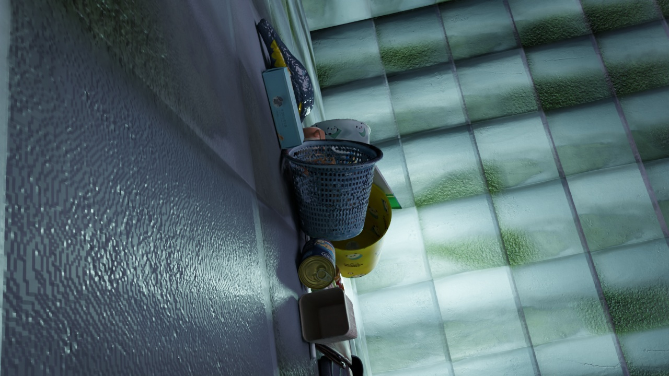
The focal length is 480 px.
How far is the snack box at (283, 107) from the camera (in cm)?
106.6
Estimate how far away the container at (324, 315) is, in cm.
93.3
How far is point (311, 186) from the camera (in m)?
1.209
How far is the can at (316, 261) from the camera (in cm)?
102.2
